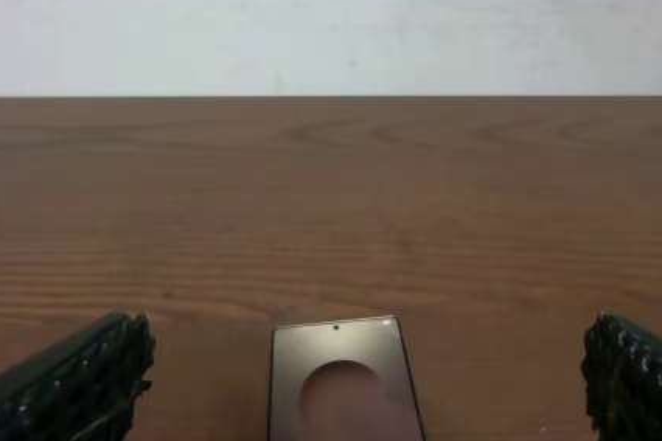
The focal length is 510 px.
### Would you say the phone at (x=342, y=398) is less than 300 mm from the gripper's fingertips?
Yes

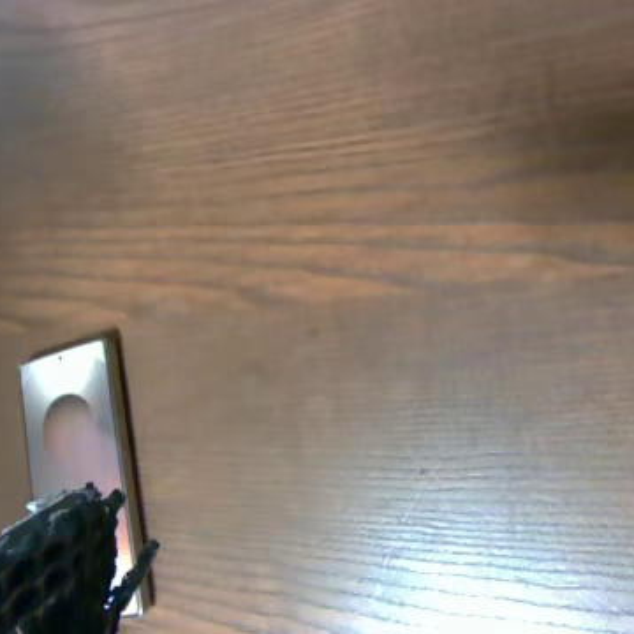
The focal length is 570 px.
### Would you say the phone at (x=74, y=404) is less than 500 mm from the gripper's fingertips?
Yes

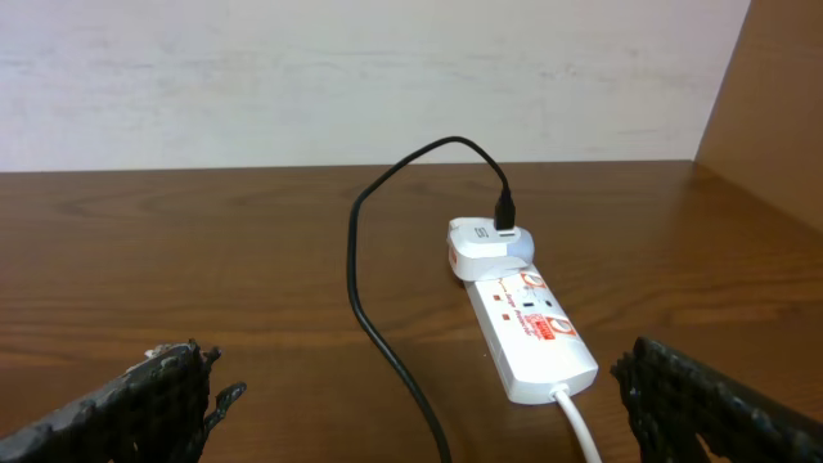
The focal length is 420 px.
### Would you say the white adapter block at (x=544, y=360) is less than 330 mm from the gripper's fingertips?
Yes

